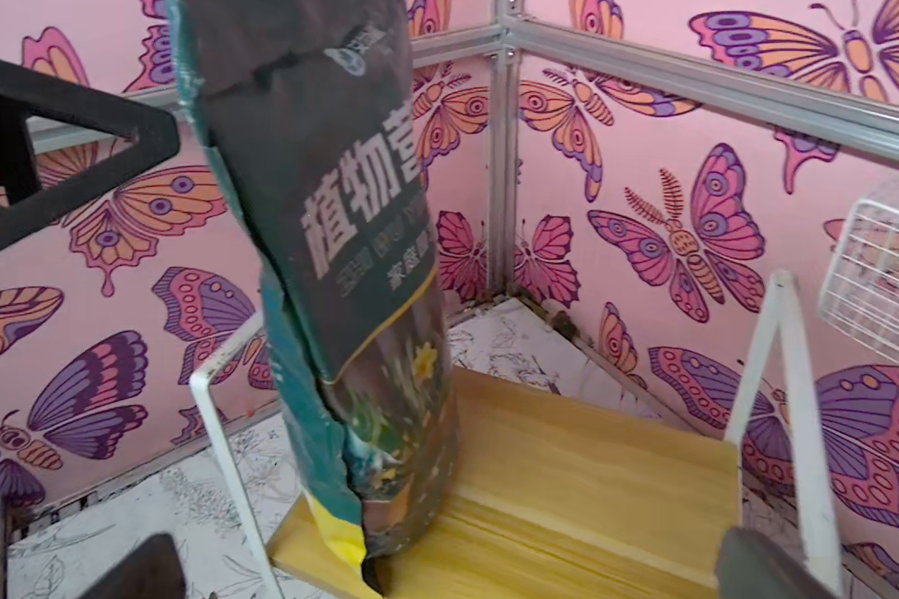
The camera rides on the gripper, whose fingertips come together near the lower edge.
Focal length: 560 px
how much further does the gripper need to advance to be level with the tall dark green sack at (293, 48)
approx. 15.6 centimetres
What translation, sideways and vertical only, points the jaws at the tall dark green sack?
6.2 centimetres left; 5.8 centimetres up
